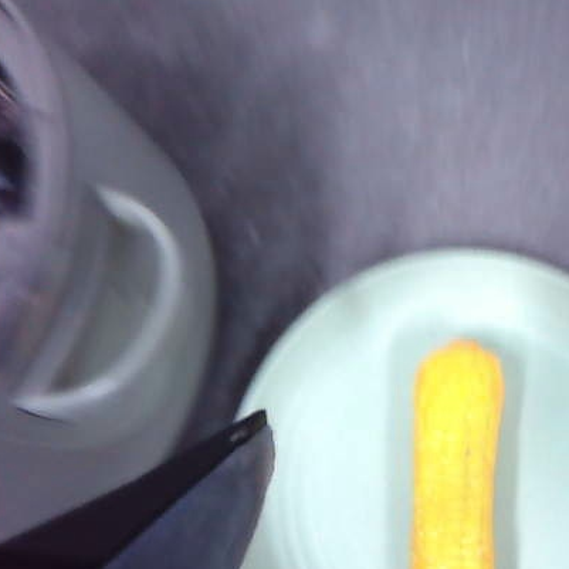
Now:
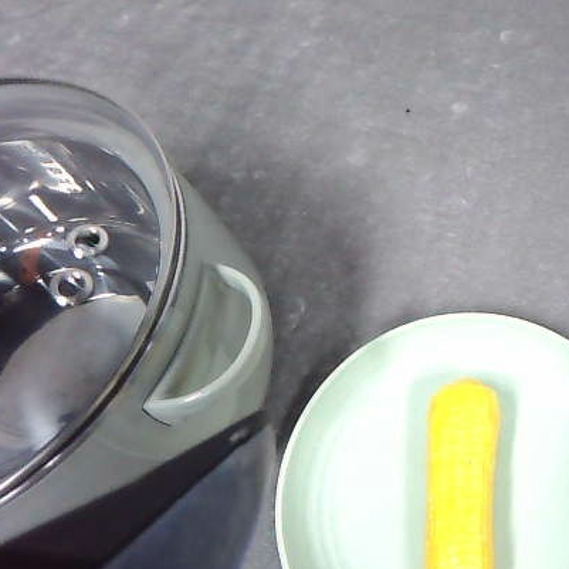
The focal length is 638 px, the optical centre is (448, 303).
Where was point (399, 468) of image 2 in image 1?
[378, 446]
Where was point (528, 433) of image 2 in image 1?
[537, 405]
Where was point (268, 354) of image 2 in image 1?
[208, 303]
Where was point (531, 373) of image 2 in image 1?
[542, 330]
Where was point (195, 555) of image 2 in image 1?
on the gripper
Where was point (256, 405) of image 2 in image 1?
[192, 378]
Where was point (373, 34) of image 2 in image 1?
out of view
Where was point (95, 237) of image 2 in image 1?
out of view
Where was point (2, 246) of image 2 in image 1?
out of view
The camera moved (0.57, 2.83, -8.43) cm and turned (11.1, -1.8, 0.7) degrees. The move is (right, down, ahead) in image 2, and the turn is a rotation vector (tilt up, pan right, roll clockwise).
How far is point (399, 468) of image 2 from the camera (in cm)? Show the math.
Match in image 1: (378, 446)
Lens distortion: small
Without the rotation = (378, 446) rotated by (-11.1, 1.8, -0.7) degrees = (397, 584)
Disparity in y = 584 − 468 = 116 px
Pixels from centre = 584 − 303 = 281 px
Depth = (focal length × move down − pixels from centre × move ahead) / disparity = (638 × 2.83 − 281 × (-8.43)) / 116 = (1805.54 − (-2368.83)) / 116 = 4174.37 / 116 = 36.0 cm
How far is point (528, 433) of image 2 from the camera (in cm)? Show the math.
Match in image 1: (537, 405)
Lens distortion: small
Without the rotation = (537, 405) rotated by (-11.1, 1.8, -0.7) degrees = (565, 537)
Disparity in y = 537 − 433 = 104 px
Pixels from centre = 537 − 303 = 234 px
Depth = (focal length × move down − pixels from centre × move ahead) / disparity = (638 × 2.83 − 234 × (-8.43)) / 104 = (1805.54 − (-1972.62)) / 104 = 3778.16 / 104 = 36.3 cm
